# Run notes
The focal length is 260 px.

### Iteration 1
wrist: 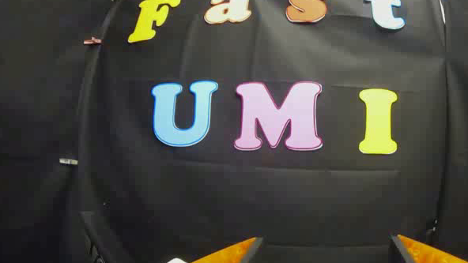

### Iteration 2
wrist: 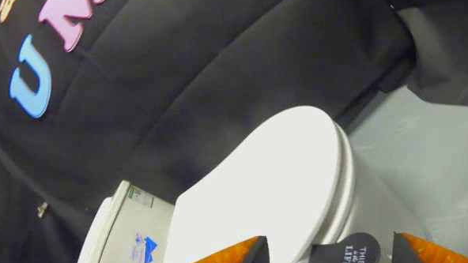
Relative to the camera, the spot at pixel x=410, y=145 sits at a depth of 58.6 cm.
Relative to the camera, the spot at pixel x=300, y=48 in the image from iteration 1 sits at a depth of 106.0 cm.
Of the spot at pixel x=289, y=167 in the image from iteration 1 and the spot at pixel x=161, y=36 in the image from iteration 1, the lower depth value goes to the spot at pixel x=289, y=167 in the image from iteration 1.

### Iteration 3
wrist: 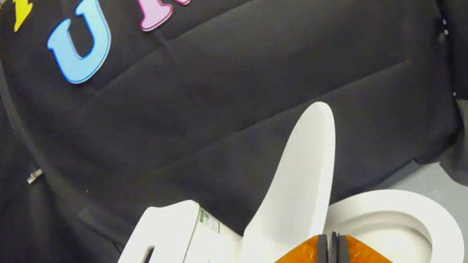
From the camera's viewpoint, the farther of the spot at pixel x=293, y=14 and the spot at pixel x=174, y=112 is the spot at pixel x=174, y=112.
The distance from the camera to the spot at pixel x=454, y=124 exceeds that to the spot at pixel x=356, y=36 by 11.8 cm.
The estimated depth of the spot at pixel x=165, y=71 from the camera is 79.0 cm.
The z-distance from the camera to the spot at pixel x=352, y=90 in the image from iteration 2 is 78.8 cm.
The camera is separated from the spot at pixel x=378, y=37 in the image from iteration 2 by 71.1 cm.
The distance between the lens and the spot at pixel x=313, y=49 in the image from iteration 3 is 69.3 cm.
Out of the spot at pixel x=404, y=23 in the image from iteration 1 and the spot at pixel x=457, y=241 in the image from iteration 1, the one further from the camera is the spot at pixel x=404, y=23 in the image from iteration 1.
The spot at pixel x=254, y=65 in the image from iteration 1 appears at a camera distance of 110.1 cm.
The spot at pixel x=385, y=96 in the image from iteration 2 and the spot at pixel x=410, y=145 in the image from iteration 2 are 29.9 cm apart.
